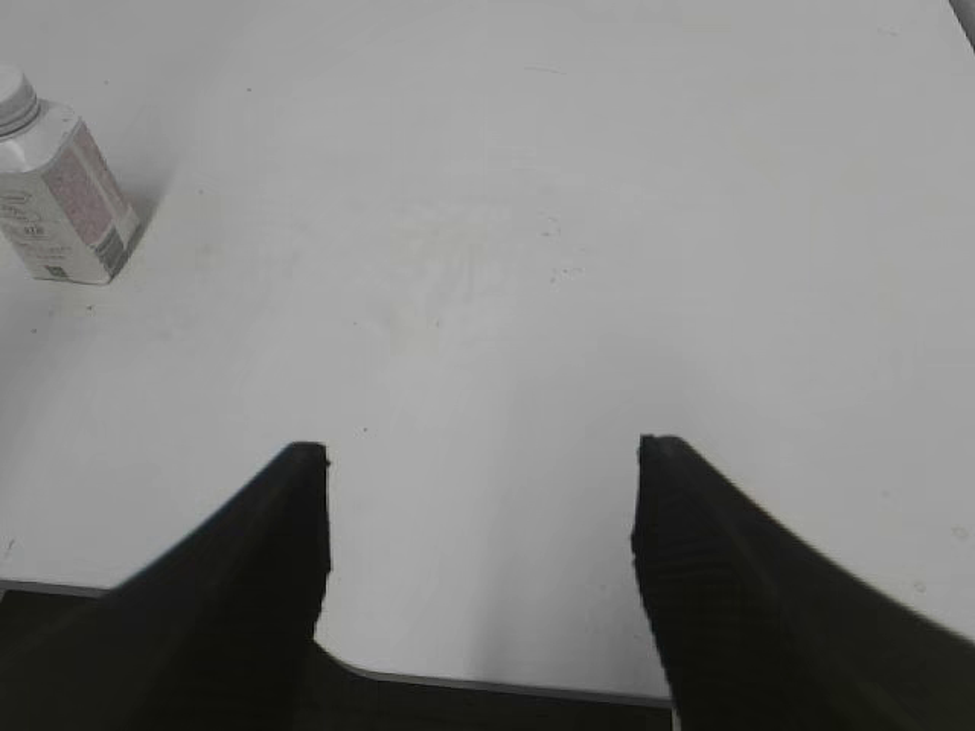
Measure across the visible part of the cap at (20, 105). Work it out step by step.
Actual size: about 3.1 cm
Edges: (20, 69), (20, 130)
Size in pixels = 130 - 69 = 61 px
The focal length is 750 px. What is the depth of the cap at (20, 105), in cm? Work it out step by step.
Distance = focal length * actual size / size in pixels = 750 * 3.1 / 61 = 38.1 cm
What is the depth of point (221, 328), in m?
0.42
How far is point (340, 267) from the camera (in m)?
0.45
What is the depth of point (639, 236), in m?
0.45
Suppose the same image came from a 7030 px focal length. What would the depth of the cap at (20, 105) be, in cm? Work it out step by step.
Distance = focal length * actual size / size in pixels = 7030 * 3.1 / 61 = 357.3 cm
